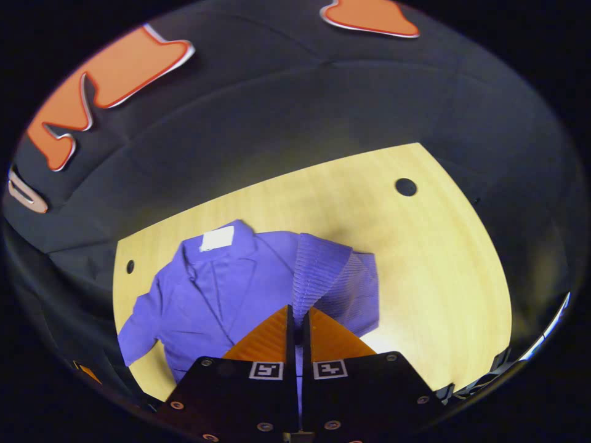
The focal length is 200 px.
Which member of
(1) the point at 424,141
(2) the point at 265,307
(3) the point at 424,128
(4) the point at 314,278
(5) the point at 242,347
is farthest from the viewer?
(1) the point at 424,141

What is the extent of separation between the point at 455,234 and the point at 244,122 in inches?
18.47

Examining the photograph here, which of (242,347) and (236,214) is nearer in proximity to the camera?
(242,347)

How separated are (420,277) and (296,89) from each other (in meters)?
0.403

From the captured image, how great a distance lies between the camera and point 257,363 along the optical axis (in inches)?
2.45

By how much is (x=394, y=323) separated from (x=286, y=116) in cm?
42.6

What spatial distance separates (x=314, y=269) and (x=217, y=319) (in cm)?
28.3

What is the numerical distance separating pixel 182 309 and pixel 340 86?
53.9 centimetres

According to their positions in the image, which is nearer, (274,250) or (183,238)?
(274,250)

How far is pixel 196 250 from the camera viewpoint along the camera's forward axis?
414 mm

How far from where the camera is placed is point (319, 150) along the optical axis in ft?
1.304

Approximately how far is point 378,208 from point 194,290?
17.04 inches

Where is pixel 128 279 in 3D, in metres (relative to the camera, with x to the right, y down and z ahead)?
(-0.513, 0.196, 0.419)

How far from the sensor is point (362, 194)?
41.7 cm

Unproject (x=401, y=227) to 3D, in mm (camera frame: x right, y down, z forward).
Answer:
(214, 12, 357)

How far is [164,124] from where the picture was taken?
20.6 cm

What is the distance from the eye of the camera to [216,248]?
403 millimetres

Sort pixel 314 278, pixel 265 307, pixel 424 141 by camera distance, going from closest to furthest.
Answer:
pixel 314 278 → pixel 265 307 → pixel 424 141

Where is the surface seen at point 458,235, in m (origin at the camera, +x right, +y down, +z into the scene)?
(0.348, 0.031, 0.311)

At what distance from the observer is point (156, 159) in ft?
0.877

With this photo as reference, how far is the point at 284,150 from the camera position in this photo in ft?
1.212

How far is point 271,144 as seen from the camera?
0.339m
